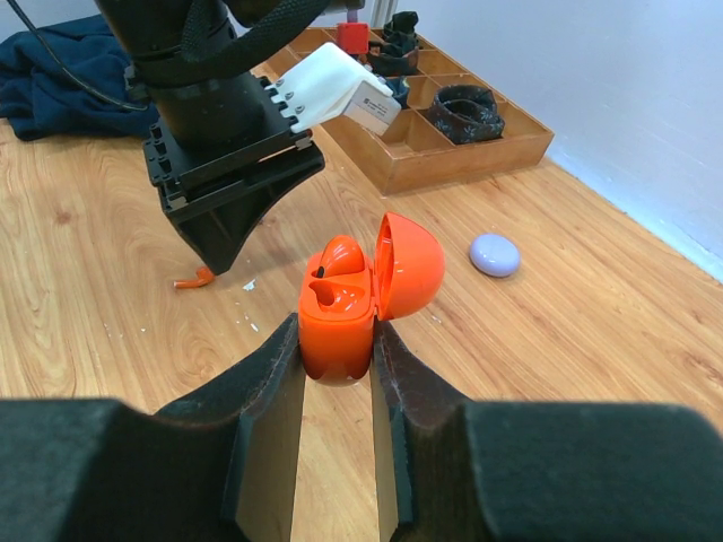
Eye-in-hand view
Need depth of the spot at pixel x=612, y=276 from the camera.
about 18.4 in

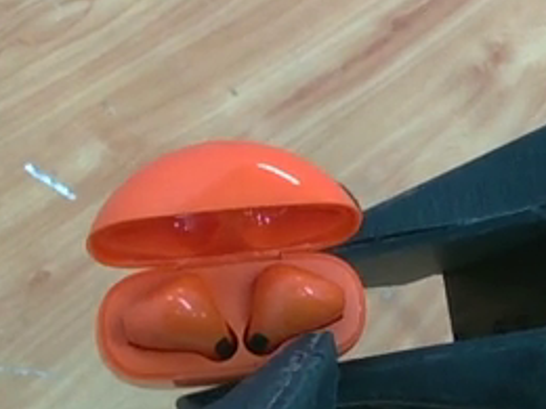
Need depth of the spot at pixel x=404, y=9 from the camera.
about 20.6 in

